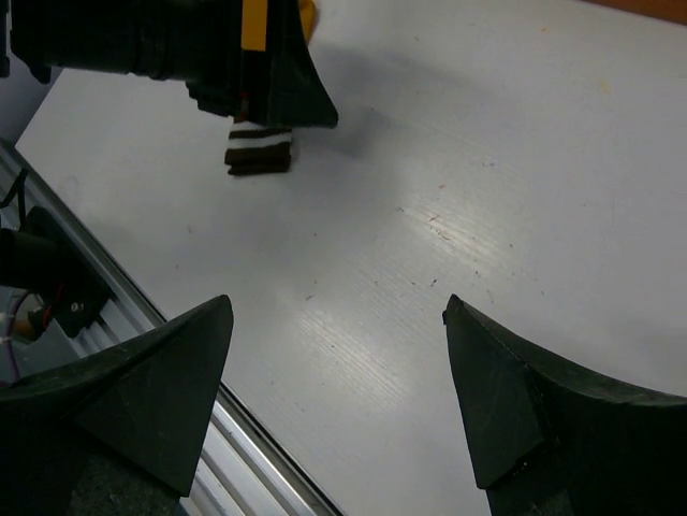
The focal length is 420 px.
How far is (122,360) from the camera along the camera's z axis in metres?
0.088

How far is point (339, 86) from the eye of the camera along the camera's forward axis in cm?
40.7

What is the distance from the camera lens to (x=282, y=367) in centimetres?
36.2

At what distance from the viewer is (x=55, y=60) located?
9.70 inches

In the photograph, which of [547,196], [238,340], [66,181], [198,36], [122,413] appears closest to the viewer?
[122,413]

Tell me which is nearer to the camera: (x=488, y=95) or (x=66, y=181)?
(x=488, y=95)

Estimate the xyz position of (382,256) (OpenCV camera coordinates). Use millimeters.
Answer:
(25, 1, 350)

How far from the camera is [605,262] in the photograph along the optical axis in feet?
0.931

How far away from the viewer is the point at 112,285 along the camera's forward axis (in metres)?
0.463

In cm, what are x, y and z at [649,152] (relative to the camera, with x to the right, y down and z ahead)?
(20.6, -7.2, 28.9)

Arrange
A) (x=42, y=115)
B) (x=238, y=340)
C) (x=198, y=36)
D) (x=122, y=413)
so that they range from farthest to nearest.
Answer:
1. (x=42, y=115)
2. (x=238, y=340)
3. (x=198, y=36)
4. (x=122, y=413)

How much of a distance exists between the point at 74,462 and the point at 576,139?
1.124ft

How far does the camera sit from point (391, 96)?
0.382 m

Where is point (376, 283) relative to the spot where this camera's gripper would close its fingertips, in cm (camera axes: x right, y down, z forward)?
(2.5, 0.4, 19.7)

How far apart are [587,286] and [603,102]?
0.138 metres

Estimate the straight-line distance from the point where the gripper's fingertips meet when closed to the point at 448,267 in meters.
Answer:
0.194

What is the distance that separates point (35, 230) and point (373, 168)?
1.467 ft

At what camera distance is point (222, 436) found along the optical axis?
1.198 ft

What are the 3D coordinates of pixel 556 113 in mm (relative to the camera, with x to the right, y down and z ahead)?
(156, -108, 319)

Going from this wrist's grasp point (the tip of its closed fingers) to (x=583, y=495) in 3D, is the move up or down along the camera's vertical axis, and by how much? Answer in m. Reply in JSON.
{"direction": "down", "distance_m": 0.018}

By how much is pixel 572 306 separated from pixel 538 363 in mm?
228

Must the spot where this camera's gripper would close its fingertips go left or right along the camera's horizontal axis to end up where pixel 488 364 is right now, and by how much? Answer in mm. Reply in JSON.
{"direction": "right", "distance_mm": 38}

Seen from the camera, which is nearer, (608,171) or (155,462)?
(155,462)

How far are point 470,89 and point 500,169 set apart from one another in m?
0.078

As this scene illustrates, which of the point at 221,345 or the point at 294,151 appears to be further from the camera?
the point at 294,151

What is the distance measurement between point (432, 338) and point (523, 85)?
0.698 ft

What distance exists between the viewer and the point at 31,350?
499 mm
